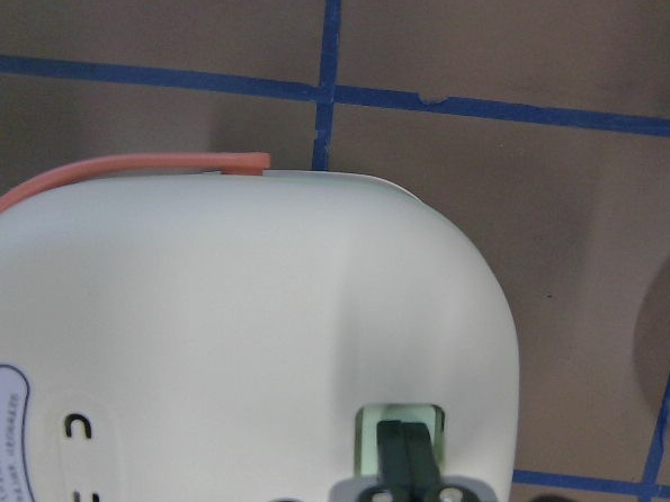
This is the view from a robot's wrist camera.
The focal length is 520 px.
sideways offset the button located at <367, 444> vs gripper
10 millimetres left
